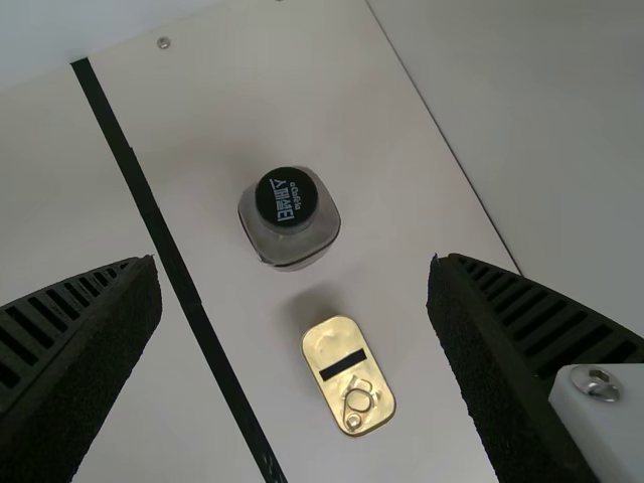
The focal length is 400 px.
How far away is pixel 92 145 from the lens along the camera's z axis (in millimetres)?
406

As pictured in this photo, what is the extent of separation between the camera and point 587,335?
0.244 ft

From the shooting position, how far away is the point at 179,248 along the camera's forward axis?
0.395 meters

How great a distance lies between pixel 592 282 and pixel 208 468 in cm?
37.4

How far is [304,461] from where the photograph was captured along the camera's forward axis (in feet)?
1.215

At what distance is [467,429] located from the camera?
0.382 m

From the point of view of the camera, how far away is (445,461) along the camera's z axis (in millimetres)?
377

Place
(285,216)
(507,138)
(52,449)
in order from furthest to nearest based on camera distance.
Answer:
1. (507,138)
2. (285,216)
3. (52,449)

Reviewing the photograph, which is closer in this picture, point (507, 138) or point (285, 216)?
point (285, 216)

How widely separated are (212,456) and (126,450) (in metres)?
0.080

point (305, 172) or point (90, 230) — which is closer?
point (305, 172)

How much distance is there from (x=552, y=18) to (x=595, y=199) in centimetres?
12.6

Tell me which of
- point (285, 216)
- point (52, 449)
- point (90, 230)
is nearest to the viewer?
point (52, 449)

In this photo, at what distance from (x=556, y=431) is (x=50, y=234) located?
453 millimetres

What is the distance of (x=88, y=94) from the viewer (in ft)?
1.357

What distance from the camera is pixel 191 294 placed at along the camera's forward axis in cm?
38.9

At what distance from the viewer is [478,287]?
0.095m

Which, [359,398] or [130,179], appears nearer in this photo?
[359,398]

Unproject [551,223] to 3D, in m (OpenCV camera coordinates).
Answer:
(0.195, -0.014, 0.333)

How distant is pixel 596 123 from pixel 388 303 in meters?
0.229

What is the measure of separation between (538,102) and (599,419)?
0.948 feet

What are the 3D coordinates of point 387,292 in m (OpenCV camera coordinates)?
(0.066, 0.052, 0.399)

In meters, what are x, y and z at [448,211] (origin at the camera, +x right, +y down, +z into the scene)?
(0.132, -0.031, 0.415)
